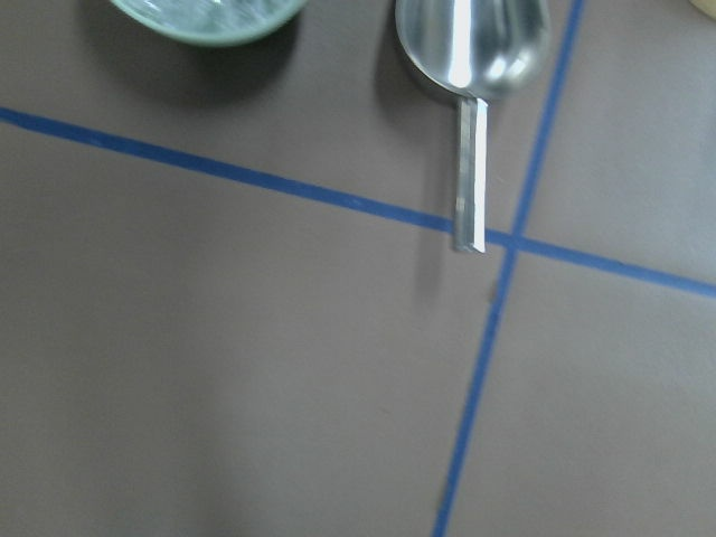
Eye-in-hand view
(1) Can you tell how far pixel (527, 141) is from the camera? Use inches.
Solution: Measured from the camera, pixel (527, 141) is 14.6 in away.
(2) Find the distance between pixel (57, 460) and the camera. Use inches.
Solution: Measured from the camera, pixel (57, 460) is 13.0 in away.
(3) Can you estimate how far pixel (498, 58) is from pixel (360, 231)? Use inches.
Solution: Pixel (360, 231) and pixel (498, 58) are 5.5 in apart.
